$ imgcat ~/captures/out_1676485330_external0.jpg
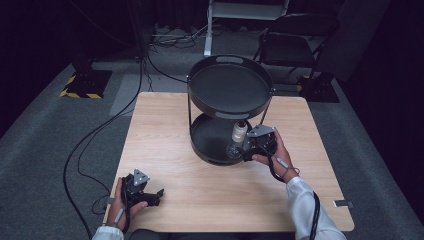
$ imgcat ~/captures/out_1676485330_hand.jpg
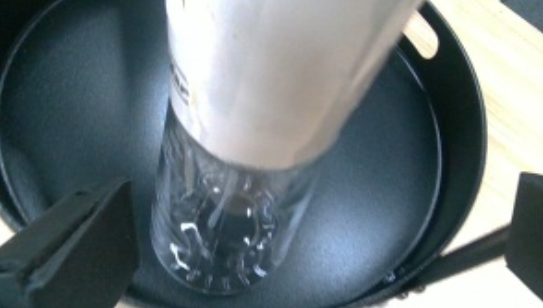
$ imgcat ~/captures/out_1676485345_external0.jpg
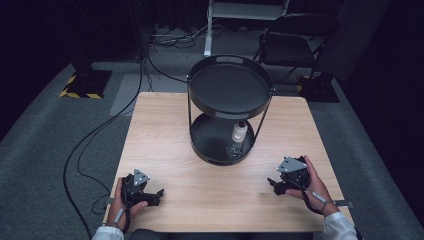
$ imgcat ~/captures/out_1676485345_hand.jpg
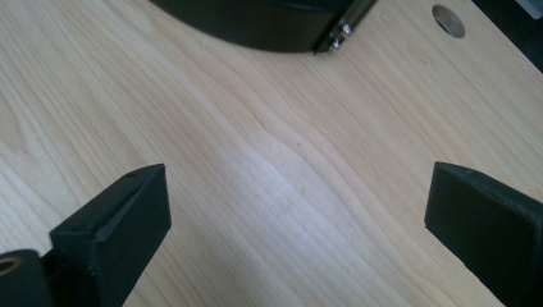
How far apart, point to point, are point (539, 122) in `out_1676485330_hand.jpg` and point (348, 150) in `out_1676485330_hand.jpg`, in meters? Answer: Close to 0.16 meters.
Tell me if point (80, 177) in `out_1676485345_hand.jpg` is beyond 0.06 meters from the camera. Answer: yes
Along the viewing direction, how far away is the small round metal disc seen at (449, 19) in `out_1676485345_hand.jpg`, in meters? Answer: About 0.33 meters.
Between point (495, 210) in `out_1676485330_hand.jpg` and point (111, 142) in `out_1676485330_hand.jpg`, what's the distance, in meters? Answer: They're about 0.22 meters apart.
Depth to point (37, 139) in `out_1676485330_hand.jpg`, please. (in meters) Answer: I'd estimate 0.19 meters.
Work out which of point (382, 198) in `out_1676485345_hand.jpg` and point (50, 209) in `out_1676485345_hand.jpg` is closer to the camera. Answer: Closer: point (50, 209) in `out_1676485345_hand.jpg`
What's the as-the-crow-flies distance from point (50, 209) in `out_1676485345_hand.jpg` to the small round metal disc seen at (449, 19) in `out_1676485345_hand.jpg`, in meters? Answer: About 0.41 meters apart.
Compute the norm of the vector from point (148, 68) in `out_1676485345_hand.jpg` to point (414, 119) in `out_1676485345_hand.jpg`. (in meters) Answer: approx 0.21 meters
